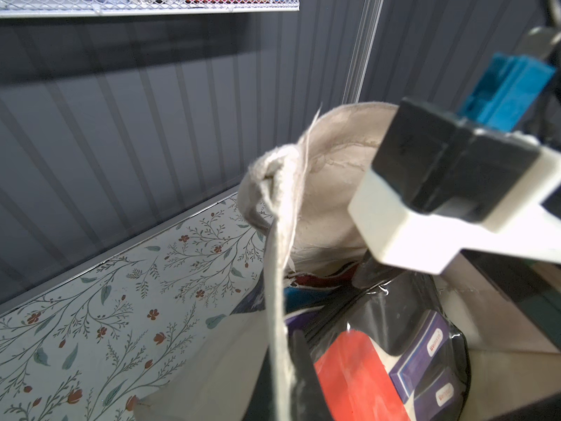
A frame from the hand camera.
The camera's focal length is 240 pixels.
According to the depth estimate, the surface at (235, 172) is 59.8 cm from the camera.
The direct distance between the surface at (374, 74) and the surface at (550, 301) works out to 74.7 cm.
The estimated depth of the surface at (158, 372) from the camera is 33.3 cm.
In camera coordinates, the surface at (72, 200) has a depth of 39.0 cm.
